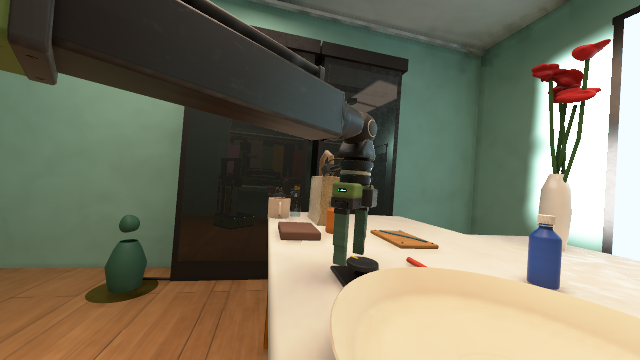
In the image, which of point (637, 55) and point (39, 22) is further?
point (637, 55)

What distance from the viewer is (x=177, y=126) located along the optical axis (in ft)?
7.607

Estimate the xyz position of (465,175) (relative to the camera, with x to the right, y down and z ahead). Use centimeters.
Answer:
(195.5, -6.0, 308.9)

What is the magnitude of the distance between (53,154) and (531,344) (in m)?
3.266

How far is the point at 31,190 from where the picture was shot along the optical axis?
81.05 inches

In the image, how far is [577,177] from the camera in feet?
6.808

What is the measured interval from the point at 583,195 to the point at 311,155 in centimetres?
252.7

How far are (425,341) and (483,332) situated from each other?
0.288ft

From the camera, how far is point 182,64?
0.680 feet

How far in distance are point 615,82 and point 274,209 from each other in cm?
288.8

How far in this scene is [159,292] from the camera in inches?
71.08

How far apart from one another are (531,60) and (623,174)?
1466 millimetres

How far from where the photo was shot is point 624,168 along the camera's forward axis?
1788 mm

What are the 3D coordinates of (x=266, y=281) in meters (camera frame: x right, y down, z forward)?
(-0.498, 0.945, 2.141)

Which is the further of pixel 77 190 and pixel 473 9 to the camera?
pixel 473 9

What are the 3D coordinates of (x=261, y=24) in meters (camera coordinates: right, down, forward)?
(-0.636, -1.691, 2.500)

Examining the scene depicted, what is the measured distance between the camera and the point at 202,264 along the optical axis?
2058 mm

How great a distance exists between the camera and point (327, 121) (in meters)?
0.352

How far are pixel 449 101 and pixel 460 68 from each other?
48.5 cm

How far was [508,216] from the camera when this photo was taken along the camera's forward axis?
263.7 centimetres

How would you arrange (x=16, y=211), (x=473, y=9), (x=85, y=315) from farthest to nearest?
(x=473, y=9) > (x=16, y=211) > (x=85, y=315)

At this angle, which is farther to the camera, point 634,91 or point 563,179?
point 634,91

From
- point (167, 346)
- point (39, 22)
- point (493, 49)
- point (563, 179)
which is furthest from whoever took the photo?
point (493, 49)
